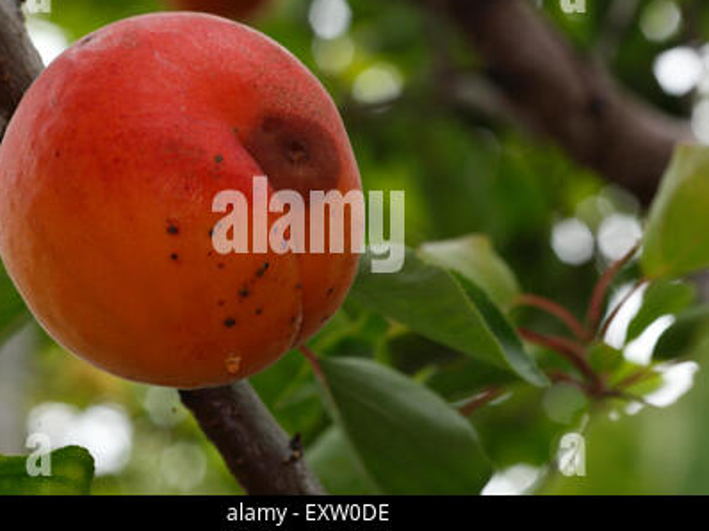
The scene depth at the black spot on fruit at (294,154) is 219 mm.
Of the green leaf at (446,312) and the apricot at (159,191), the one in front from the camera's view is the apricot.
The depth of the point at (266,325) is 214 mm.
The camera is separated from the point at (275,209) by 211 mm.
The camera sees the point at (16,237) at a depth of 213 mm.
The straight-line distance between the apricot at (159,191) and the black spot on fruit at (294,154) is 22 mm.
The straight-line distance between the point at (275,209) and the green leaf at (446,312) is 48 mm.
